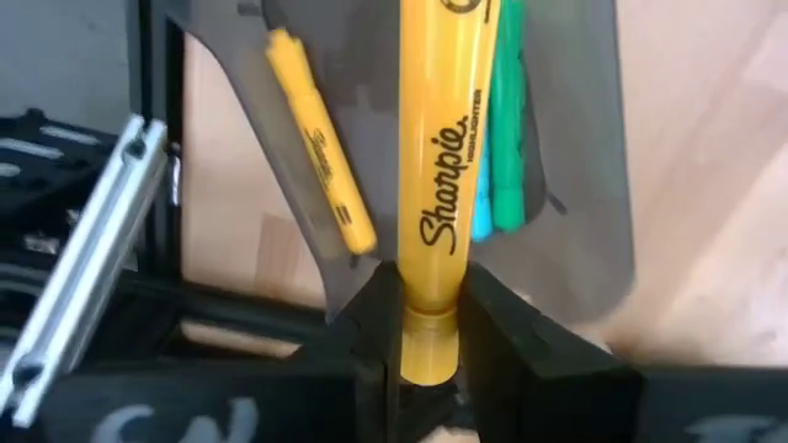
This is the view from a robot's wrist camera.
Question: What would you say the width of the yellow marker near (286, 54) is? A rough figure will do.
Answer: approx. 16 millimetres

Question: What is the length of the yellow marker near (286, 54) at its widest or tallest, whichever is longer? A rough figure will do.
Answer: approx. 124 millimetres

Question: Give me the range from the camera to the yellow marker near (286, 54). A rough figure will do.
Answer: approx. 187 millimetres

